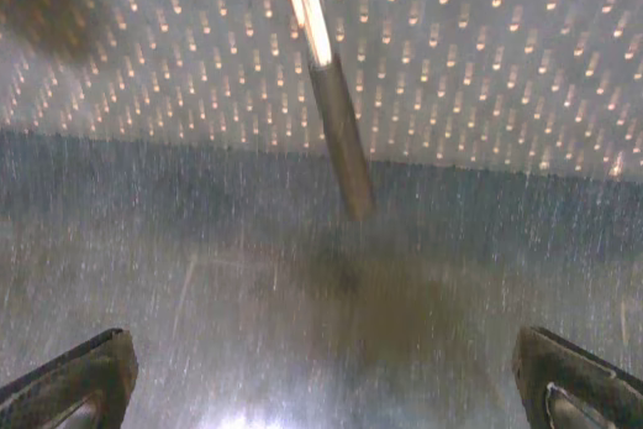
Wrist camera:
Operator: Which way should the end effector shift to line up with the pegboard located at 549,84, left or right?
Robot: right
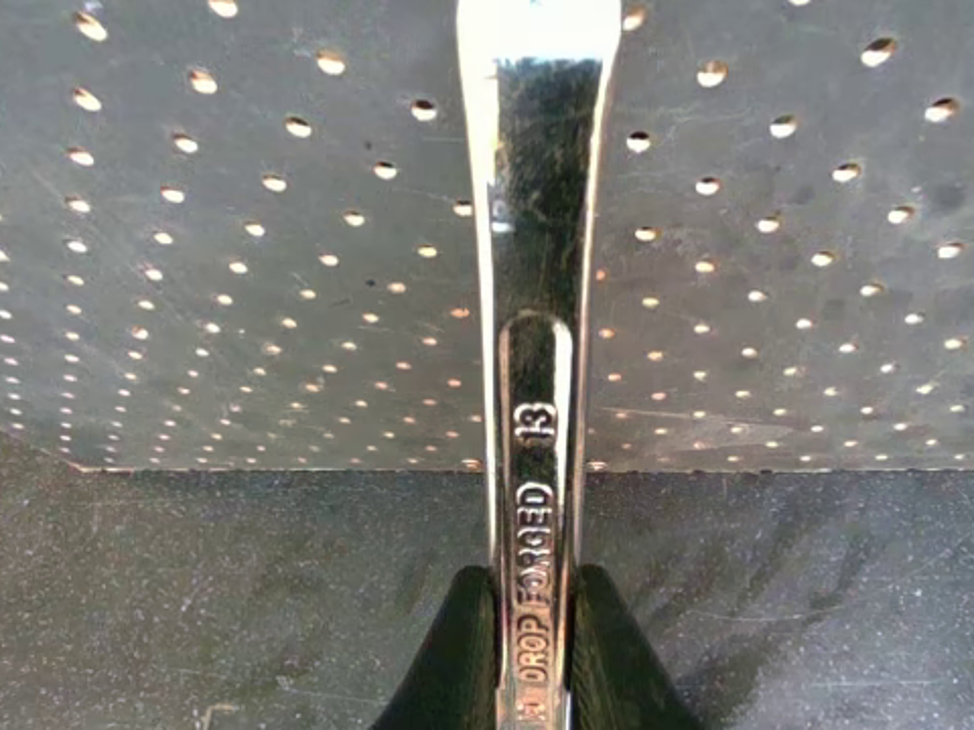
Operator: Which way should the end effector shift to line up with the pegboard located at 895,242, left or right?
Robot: right
